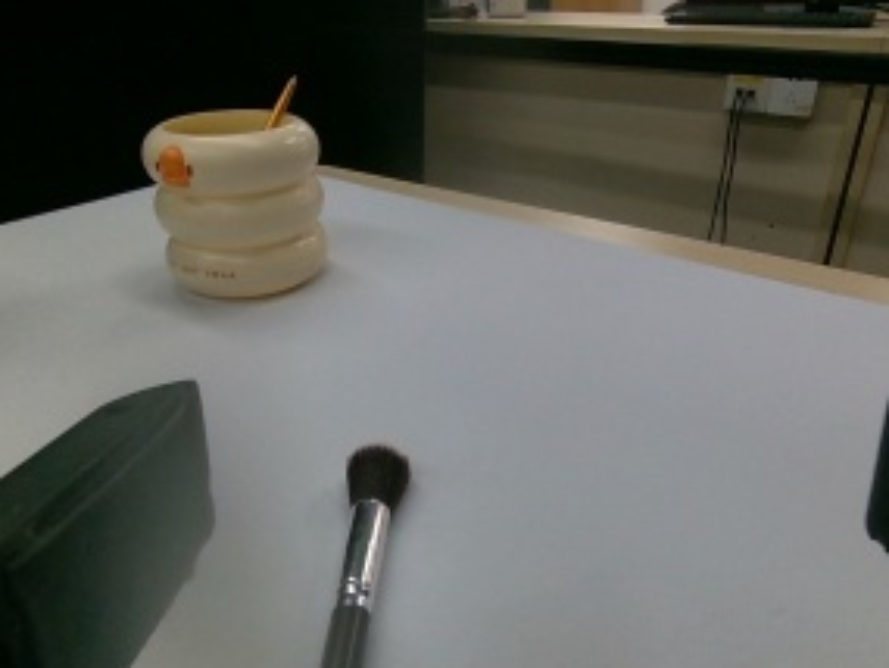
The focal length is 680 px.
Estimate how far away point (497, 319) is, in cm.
39.6
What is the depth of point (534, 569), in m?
0.23
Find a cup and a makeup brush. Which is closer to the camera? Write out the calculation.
Cup: at (241, 195), depth ≈ 38.6 cm
Makeup brush: at (378, 466), depth ≈ 25.5 cm
Compare the depths: 25.5 < 38.6
Answer: makeup brush
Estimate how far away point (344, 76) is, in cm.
131.2
